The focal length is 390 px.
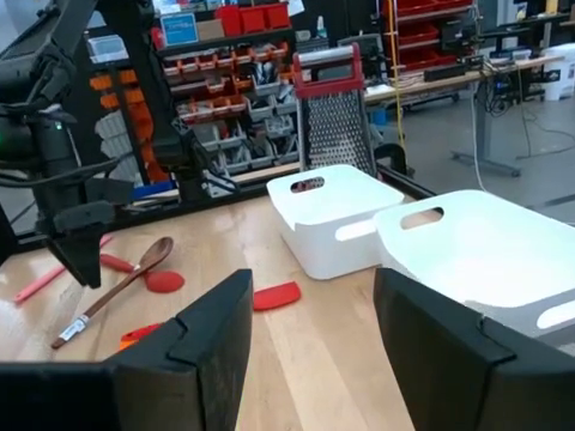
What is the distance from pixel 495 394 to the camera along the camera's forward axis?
57 mm

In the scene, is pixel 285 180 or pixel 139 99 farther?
pixel 139 99

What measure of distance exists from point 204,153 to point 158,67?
174 mm

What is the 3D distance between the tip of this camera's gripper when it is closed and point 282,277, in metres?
0.398

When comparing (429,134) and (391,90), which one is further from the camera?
(429,134)

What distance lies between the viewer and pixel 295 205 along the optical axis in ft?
2.046

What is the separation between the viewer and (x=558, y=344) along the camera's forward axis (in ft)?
0.805

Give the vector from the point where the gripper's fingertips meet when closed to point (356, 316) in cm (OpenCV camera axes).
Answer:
(6.5, 8.7, 29.8)

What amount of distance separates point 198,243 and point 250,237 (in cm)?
9.0

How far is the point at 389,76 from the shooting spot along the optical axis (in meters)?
2.772

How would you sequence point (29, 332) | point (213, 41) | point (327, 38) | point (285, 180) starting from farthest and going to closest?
point (327, 38) > point (213, 41) > point (285, 180) > point (29, 332)

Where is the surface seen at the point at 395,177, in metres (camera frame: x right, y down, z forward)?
(0.199, -0.069, 0.722)

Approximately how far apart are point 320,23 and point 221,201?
380.9 cm

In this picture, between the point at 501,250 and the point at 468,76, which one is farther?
the point at 468,76

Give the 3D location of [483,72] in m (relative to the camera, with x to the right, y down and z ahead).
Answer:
(1.274, -0.933, 2.558)

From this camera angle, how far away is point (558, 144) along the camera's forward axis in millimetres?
3180

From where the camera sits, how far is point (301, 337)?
39.0 centimetres

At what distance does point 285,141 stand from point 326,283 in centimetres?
198.6

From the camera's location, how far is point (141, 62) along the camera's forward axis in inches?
25.02

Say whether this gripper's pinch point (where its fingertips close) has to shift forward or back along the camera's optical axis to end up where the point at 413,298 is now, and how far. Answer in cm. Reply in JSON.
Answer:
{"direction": "back", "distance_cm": 2.5}

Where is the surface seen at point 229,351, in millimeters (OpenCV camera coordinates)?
(-11, 26, 74)

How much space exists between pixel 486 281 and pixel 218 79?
2127mm

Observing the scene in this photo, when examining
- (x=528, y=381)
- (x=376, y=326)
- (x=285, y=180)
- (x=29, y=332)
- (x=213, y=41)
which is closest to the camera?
(x=528, y=381)

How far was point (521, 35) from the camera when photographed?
153.03 inches

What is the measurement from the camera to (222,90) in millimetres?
2273

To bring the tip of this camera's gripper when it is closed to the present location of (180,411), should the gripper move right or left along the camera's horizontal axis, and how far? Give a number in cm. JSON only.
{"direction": "left", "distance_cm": 2.1}

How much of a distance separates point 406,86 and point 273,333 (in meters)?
2.379
